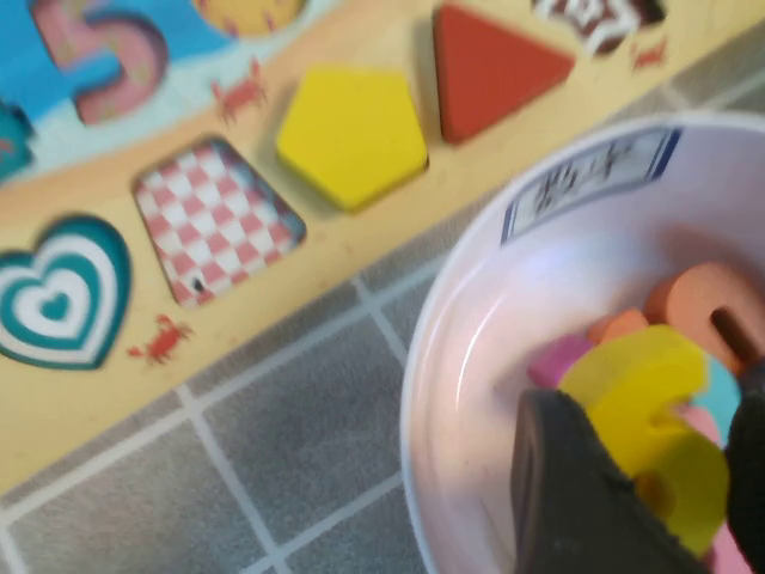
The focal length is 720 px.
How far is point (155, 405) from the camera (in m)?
0.17
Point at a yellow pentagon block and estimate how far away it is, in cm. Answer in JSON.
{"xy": [352, 138], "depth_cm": 17.4}
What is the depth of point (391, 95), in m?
0.18
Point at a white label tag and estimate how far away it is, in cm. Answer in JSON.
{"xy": [623, 164], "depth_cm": 15.0}
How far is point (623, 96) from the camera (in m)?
0.19
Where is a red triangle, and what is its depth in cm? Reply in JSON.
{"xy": [493, 68], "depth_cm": 18.3}
